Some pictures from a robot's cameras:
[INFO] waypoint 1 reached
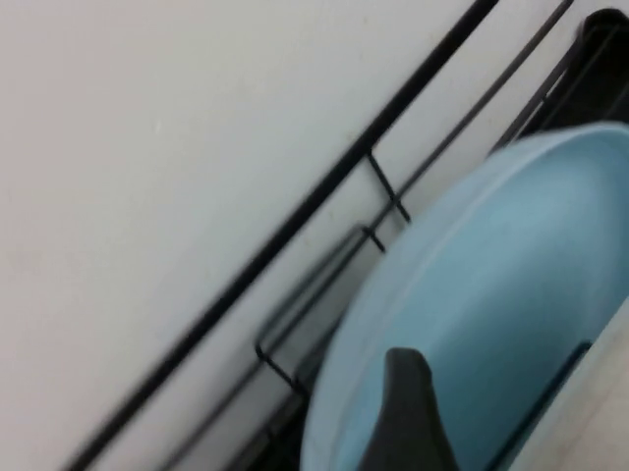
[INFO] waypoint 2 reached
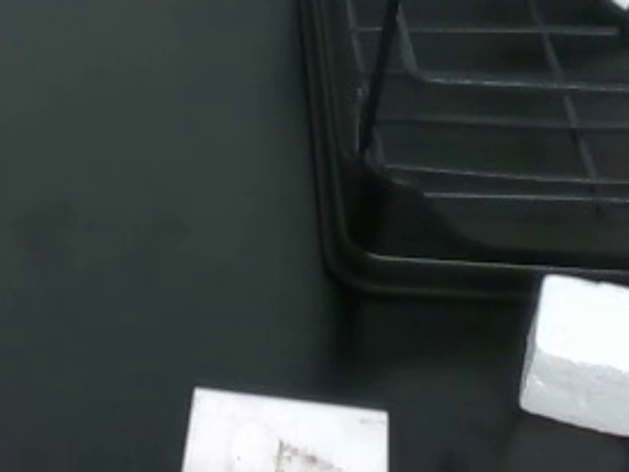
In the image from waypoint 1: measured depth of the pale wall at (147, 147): 269 millimetres.
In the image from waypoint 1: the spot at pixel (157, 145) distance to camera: 271 millimetres.
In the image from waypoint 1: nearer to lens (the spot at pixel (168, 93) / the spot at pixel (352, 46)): The spot at pixel (168, 93).
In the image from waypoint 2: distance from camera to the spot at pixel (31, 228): 476 millimetres.
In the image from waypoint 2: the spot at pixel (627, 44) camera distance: 594 millimetres.
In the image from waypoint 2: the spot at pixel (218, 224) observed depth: 489 millimetres.
